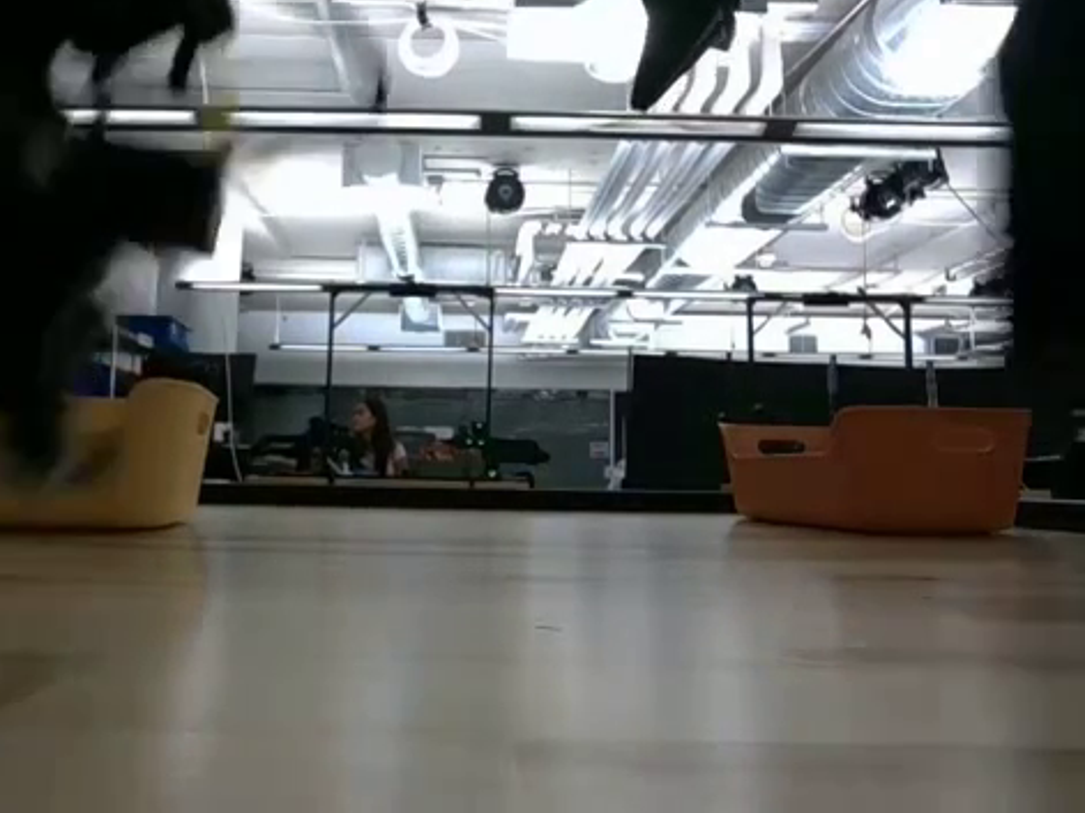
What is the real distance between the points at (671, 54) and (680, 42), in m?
0.009
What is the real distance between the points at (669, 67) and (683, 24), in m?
0.027
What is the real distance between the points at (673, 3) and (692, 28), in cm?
2.4
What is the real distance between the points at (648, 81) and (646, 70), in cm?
0.8
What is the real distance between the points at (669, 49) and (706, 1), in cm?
3.6
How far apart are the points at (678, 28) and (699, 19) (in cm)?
1.5
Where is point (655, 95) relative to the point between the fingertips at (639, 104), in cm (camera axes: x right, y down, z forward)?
1.0, -0.4, -0.5
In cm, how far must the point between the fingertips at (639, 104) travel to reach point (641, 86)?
1.3
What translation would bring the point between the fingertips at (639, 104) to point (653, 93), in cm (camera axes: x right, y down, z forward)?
0.7, -0.4, -1.0
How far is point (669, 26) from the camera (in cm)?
49.7
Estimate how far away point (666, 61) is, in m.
0.500
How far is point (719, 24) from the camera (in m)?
0.505
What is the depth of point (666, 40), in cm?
49.8
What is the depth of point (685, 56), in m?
0.500
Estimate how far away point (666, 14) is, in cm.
49.6
